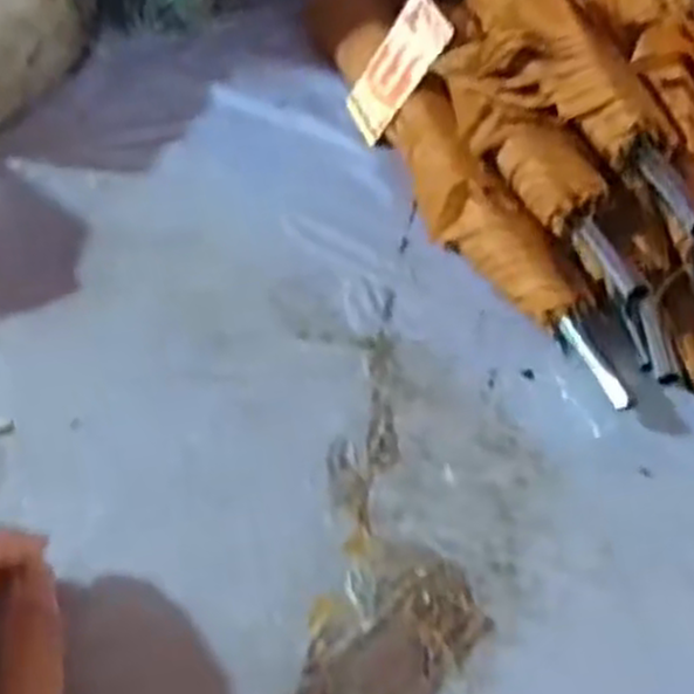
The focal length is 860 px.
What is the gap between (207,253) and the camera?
0.420m

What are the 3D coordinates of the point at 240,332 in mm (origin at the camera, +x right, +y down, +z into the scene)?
(-49, -6, 387)

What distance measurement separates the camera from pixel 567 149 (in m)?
0.393

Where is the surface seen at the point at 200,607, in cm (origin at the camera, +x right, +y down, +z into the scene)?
(-5.2, 9.2, 29.4)

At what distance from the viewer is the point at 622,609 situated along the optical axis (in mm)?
314

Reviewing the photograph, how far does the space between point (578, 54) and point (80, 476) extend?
27.6 cm

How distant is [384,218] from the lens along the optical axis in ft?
1.500

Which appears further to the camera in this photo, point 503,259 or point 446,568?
point 503,259

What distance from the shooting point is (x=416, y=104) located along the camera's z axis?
0.482 meters

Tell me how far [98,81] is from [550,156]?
26.7cm

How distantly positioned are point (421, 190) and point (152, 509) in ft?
0.754

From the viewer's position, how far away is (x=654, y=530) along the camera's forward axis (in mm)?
342

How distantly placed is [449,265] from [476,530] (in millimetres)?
151

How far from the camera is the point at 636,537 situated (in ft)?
1.108

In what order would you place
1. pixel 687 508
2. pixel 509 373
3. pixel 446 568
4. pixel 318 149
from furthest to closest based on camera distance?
pixel 318 149
pixel 509 373
pixel 687 508
pixel 446 568

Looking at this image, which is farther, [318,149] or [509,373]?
[318,149]

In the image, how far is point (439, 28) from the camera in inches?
18.50

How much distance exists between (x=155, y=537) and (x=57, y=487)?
0.145 ft

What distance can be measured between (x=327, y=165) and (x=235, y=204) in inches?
2.46

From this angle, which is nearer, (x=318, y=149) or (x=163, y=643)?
(x=163, y=643)

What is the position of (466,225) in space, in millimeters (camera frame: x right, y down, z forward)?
(57, -58, 433)

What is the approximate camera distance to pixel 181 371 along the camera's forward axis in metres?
0.367

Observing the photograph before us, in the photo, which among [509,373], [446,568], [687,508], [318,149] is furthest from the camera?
[318,149]
